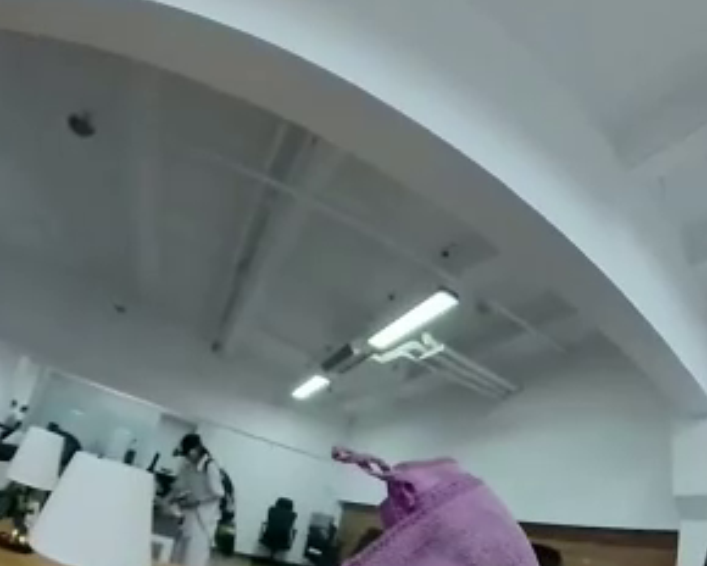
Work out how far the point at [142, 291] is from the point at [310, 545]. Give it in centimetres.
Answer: About 498.5 cm.
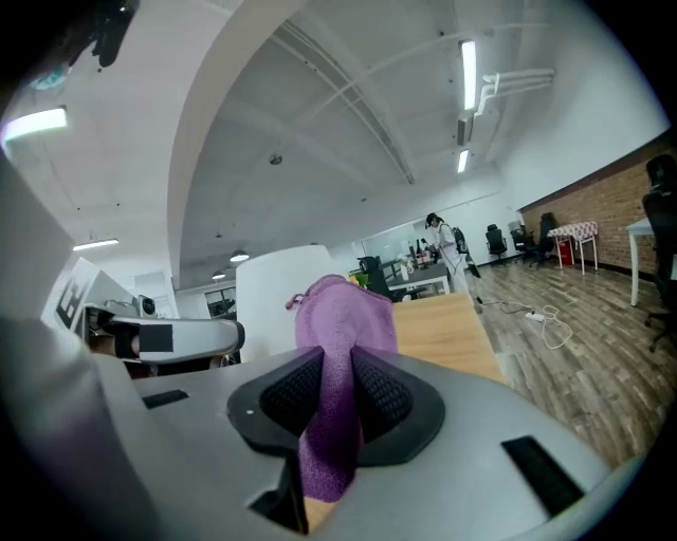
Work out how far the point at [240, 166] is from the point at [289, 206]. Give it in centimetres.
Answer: About 240.4 cm.
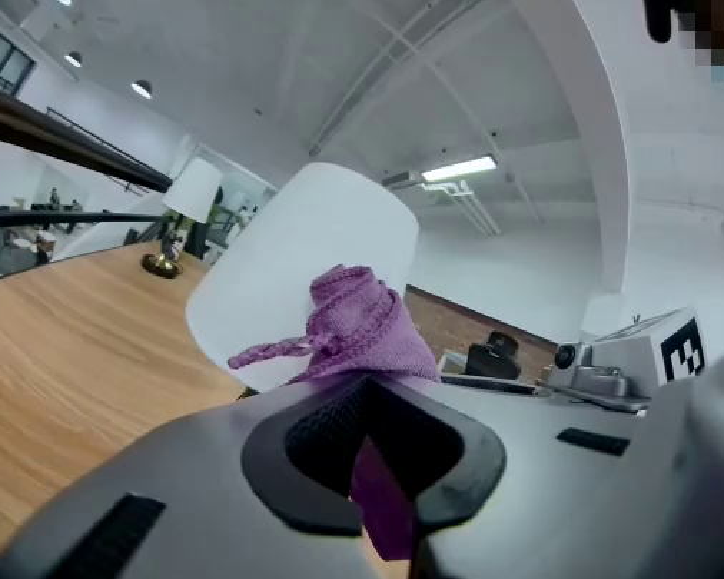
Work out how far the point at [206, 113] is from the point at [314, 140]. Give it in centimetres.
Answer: About 298.5 cm.
